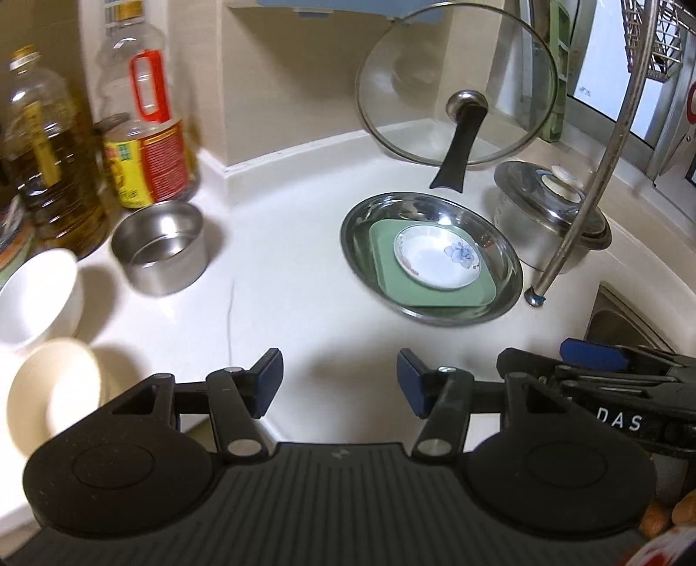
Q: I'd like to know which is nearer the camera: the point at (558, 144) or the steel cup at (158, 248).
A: the steel cup at (158, 248)
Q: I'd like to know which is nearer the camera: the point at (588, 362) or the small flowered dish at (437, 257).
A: the point at (588, 362)
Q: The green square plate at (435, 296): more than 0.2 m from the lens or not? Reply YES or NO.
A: YES
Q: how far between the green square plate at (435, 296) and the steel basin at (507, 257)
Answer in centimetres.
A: approximately 11.1 cm
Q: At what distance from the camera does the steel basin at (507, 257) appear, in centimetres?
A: approximately 34.7 cm
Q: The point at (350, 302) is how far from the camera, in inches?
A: approximately 12.6 in
